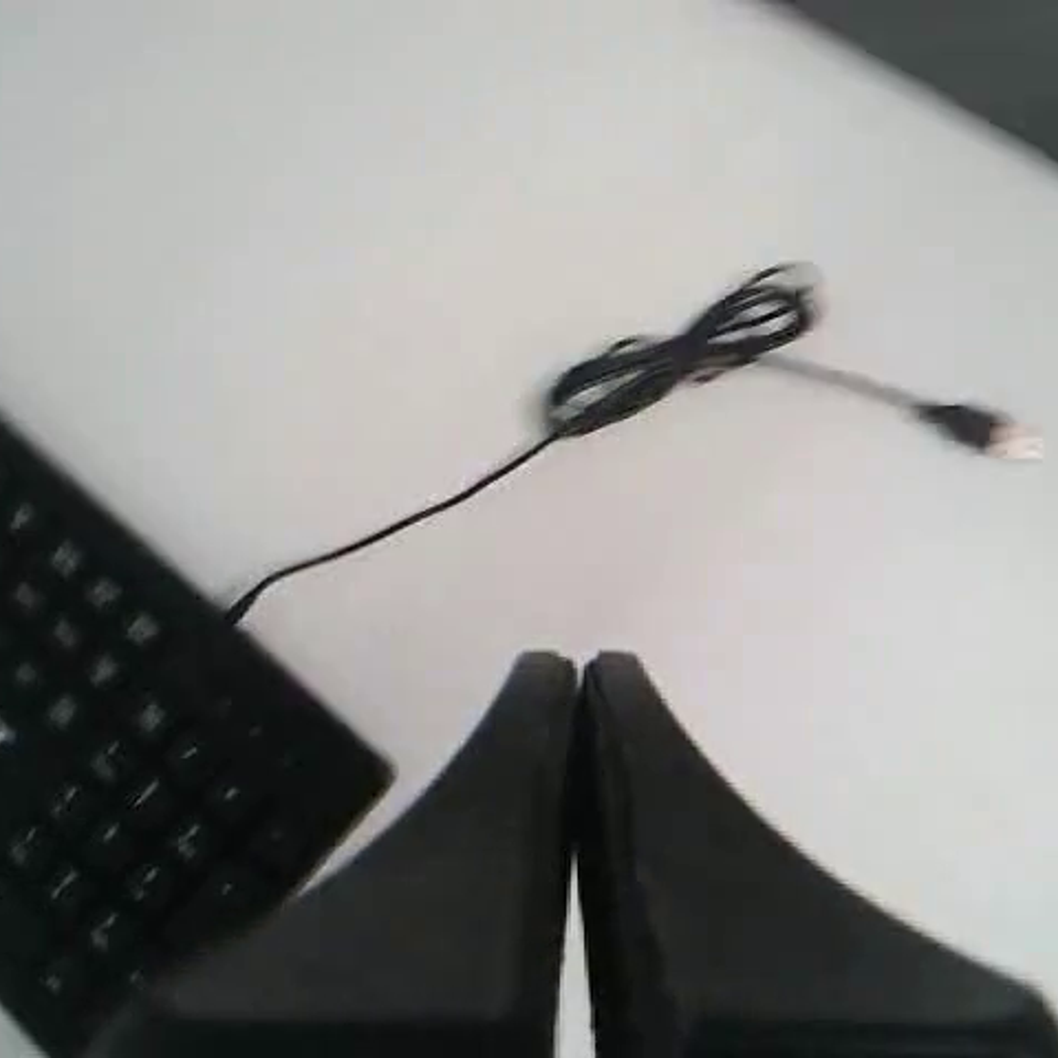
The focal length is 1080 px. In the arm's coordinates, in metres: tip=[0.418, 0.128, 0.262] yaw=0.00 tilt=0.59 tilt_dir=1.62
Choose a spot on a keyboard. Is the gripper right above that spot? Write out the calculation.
Keyboard: at (104, 783)
Spot straight below the gripper: (579, 759)
Offset right in the image ≈ -0.153 m
Offset up in the image ≈ -0.008 m
Image right, in the arm's axes = (cos(yaw), sin(yaw)) = (cos(0.00), sin(0.00)) = (1.000, 0.000)
Image up, in the arm's axes = (-sin(yaw), cos(yaw)) = (0.000, 1.000)
Move = offset right × image right + offset up × image up = -0.153 × (1.000, 0.000) + (-0.008) × (0.000, 1.000) = (-0.153, -0.008) m
New position = tip + move = (0.418, 0.128) + (-0.153, -0.008) = (0.265, 0.120) m
Distance to move = √((-0.153)² + (-0.008)²) = 0.153 m
Lined up (within 0.02 m)? 0.153 ≥ 0.02, so no
